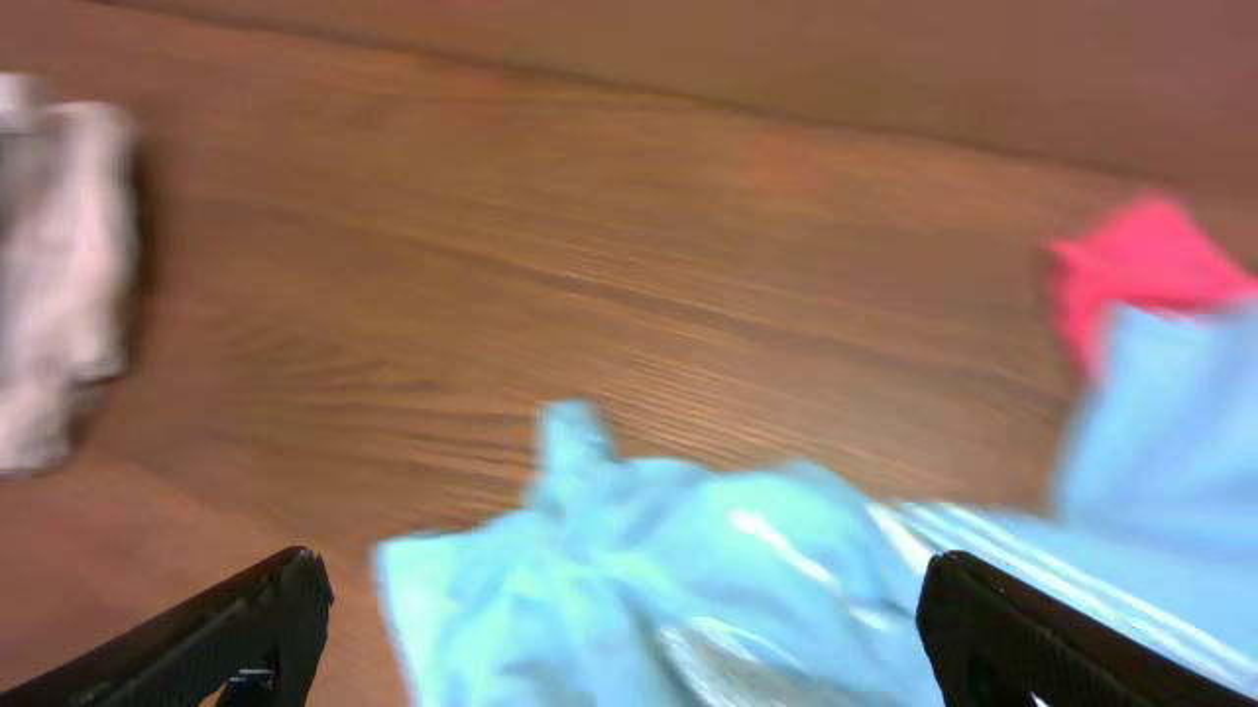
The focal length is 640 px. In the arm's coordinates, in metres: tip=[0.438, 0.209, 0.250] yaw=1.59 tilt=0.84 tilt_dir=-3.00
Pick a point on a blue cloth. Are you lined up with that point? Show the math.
Blue cloth: pixel (679, 586)
Where the gripper would land if lowered vertically: (692, 611)
Gap right in the picture: about -0.006 m
Gap up in the picture: about 0.011 m
Picture right, in the arm's axes = (cos(yaw), sin(yaw)) = (cos(1.59), sin(1.59)) = (-0.019, 1.000)
Picture up, in the arm's axes = (-sin(yaw), cos(yaw)) = (-1.000, -0.019)
Move = gap right * picture right + gap up * picture up = -0.006 * (-0.019, 1.000) + 0.011 * (-1.000, -0.019) = (-0.011, -0.006) m
New position = tip + move = (0.438, 0.209) + (-0.011, -0.006) = (0.427, 0.203) m
Distance to move = sqrt((-0.011)^2 + (-0.006)^2) = 0.013 m
Lined up (within 0.02 m)? 0.013 < 0.02, so yes
